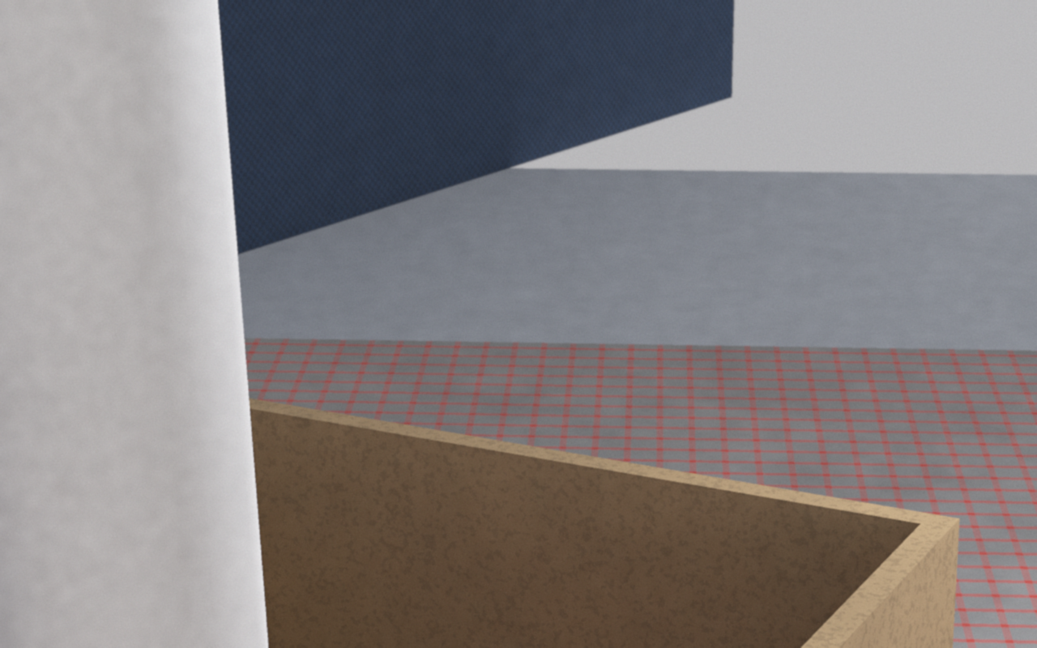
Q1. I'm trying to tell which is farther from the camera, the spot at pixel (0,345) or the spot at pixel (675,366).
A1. I think the spot at pixel (675,366).

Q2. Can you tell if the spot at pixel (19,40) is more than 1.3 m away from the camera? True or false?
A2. false

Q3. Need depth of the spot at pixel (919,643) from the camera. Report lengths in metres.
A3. Looks like 1.08 m.

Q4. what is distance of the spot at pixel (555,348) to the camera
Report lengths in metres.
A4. 1.88 m or so.

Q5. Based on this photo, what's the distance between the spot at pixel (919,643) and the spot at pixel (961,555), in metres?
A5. Roughly 0.45 m.

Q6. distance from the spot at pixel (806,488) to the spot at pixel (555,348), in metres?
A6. I get 0.31 m.

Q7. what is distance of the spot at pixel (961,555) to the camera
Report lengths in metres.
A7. About 1.52 m.

